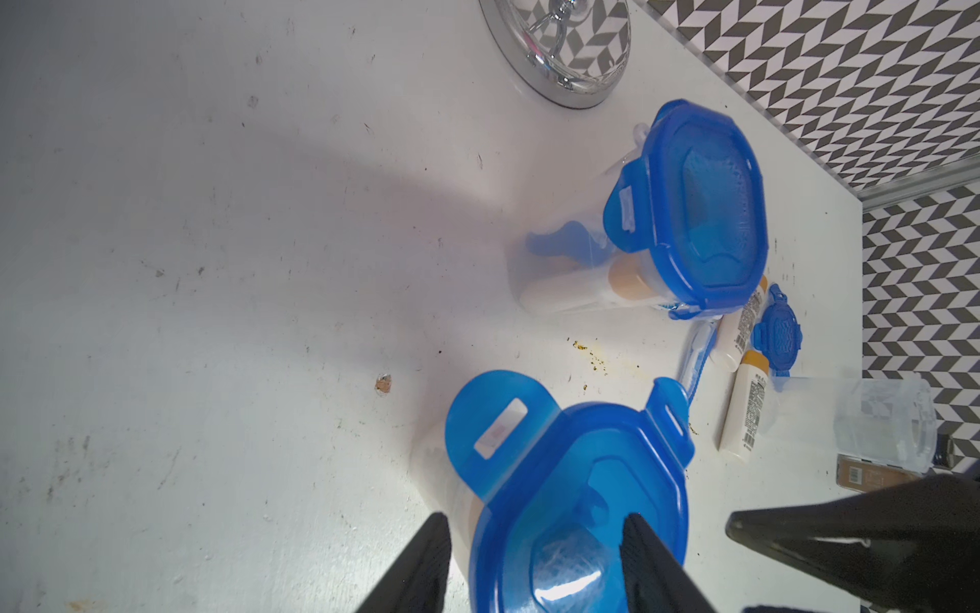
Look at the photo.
Sideways adjustment for the toothbrush at column 698, row 353?
Options: 187 mm left | 187 mm right
=> 187 mm right
i need the depth for the empty jar at column 883, row 424
Options: 31 mm | 67 mm | 318 mm | 146 mm
=> 318 mm
how much do we shift the wrist sideways to center the fingers on the empty jar at column 883, row 424
Options: 336 mm right | 336 mm left
=> 336 mm right
How far does the arm still need to advance before the fingertips are even with the toothbrush at column 698, row 353?
Options: 150 mm | 252 mm
=> 252 mm
